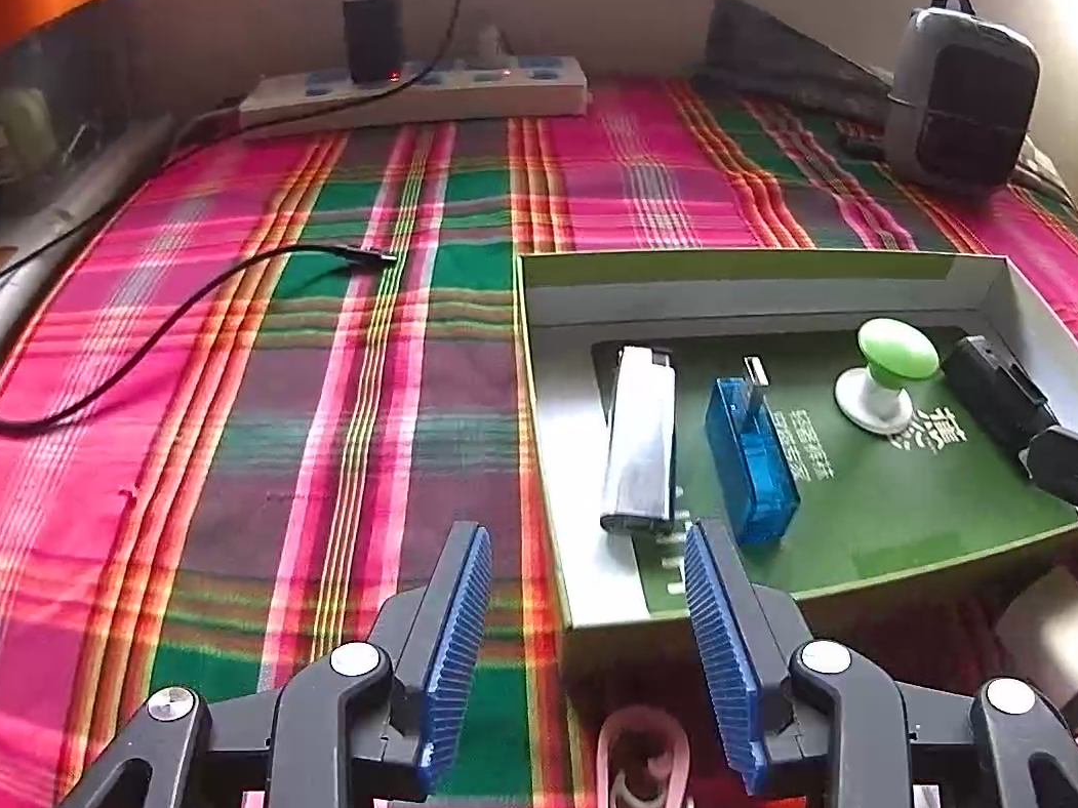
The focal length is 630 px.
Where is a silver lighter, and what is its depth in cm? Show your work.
Pixel: (641, 438)
Edges: (608, 440), (674, 440)
Apparent span = 674 − 608 = 66 px
Physical span ≈ 2.1 cm
Depth = focal length × physical span ÷ apparent span = 630 × 2.1 ÷ 66 = 20.0 cm
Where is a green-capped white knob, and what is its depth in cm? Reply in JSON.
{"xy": [887, 365], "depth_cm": 20.8}
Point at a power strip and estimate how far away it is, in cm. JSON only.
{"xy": [420, 95], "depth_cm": 40.6}
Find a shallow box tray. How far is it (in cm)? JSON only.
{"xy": [747, 284], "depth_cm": 25.5}
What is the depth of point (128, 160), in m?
0.389
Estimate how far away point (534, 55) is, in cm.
49.8
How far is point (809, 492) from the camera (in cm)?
20.4
